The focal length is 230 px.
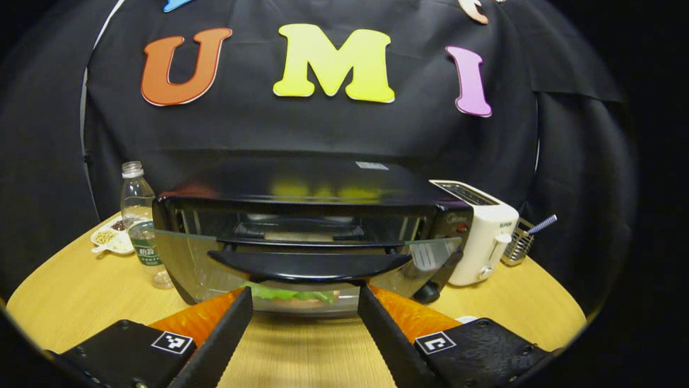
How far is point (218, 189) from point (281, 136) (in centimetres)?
42.0

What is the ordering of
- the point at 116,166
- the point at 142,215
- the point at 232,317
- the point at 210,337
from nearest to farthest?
the point at 210,337, the point at 232,317, the point at 142,215, the point at 116,166

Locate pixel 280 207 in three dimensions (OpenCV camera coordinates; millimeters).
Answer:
(-47, 12, 164)

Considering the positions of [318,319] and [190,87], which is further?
[190,87]

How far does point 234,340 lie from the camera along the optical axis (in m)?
0.088

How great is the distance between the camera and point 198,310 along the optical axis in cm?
8.7

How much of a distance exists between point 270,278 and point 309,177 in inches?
5.90

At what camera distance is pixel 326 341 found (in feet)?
0.695

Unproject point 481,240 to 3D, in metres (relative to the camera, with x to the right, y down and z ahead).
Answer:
(0.197, 0.073, 0.275)

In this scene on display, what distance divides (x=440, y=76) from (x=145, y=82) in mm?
912

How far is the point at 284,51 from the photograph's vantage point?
49.8 centimetres

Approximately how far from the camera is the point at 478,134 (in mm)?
627

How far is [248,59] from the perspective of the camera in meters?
0.480

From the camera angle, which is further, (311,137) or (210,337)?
(311,137)

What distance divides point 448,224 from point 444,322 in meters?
0.125

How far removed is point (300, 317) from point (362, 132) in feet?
1.723

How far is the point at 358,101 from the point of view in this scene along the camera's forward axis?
57.7 cm

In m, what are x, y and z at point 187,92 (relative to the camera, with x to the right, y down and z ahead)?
(-0.422, -0.328, 0.458)

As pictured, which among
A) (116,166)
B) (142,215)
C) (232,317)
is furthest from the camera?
(116,166)

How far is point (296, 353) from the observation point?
188mm

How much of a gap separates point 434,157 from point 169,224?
653 mm

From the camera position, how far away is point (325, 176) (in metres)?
0.252

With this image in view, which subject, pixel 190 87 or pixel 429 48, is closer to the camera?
pixel 190 87
